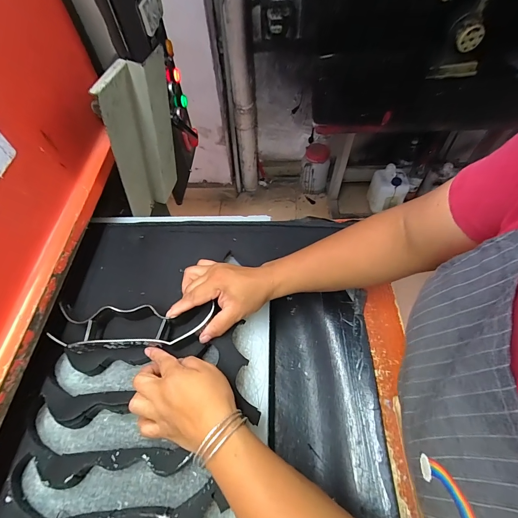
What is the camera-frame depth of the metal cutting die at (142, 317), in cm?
39.4
